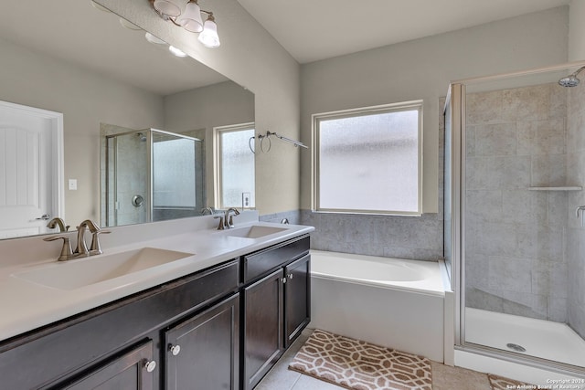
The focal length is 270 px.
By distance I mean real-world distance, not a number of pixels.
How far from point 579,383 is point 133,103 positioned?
292 centimetres

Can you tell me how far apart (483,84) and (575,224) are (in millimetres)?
1246

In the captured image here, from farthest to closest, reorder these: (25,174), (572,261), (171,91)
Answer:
(572,261)
(171,91)
(25,174)

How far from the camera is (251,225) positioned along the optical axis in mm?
2049

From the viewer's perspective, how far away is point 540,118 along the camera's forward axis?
2158 millimetres

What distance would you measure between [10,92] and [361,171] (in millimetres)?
2599

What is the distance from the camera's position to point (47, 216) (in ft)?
3.57

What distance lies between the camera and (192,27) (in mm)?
1577

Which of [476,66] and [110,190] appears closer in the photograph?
[110,190]

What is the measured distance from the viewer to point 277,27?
7.94 feet

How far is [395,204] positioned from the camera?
272 cm

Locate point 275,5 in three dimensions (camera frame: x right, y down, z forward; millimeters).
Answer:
(-133, -1499, 2133)

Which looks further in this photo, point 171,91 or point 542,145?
point 542,145

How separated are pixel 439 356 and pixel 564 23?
272 cm

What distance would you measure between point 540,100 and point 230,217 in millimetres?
2588

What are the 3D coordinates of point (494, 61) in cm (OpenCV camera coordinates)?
(173, -114, 232)

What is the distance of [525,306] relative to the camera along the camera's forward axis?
2213 millimetres

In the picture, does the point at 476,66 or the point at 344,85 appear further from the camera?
the point at 344,85

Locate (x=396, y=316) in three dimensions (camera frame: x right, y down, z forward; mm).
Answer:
(747, 875, 1948)

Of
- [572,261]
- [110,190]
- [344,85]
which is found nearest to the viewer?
[110,190]

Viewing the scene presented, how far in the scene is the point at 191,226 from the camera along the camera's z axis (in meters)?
1.72

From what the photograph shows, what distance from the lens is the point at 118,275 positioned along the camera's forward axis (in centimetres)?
114

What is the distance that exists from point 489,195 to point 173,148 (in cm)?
252
